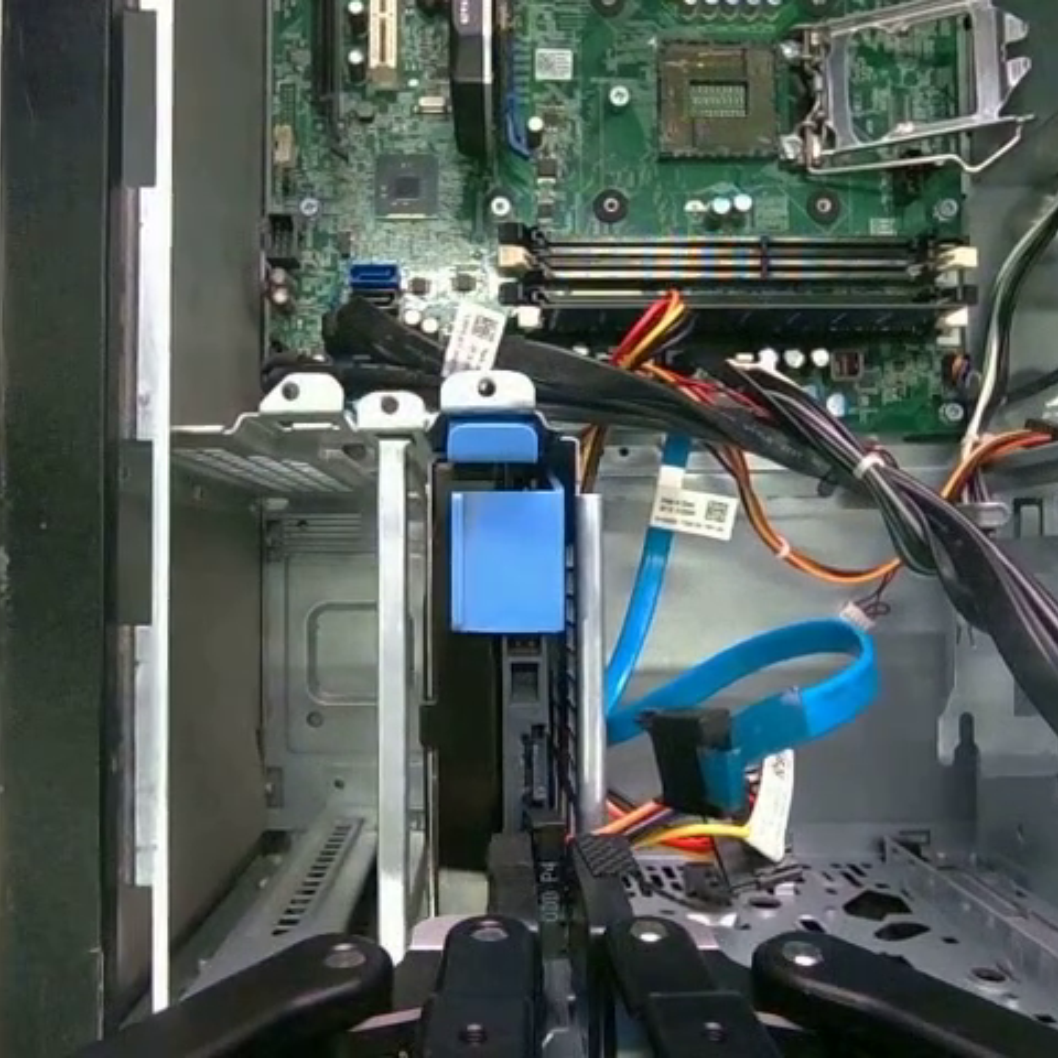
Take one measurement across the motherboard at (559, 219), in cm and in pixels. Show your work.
True span ~ 24.2 cm
Endpoints: (265, 219), (962, 219)
Span in the image = 962 - 265 = 697 px
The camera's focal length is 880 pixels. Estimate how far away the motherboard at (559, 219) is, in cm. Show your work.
Distance from the camera = focal length * true span / span in the image = 880 * 24.2 / 697 = 30.6 cm
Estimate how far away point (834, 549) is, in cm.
31.3
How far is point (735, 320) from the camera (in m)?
0.283
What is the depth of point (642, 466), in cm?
31.3
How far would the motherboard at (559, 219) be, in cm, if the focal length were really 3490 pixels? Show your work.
Distance from the camera = focal length * true span / span in the image = 3490 * 24.2 / 697 = 121.2 cm
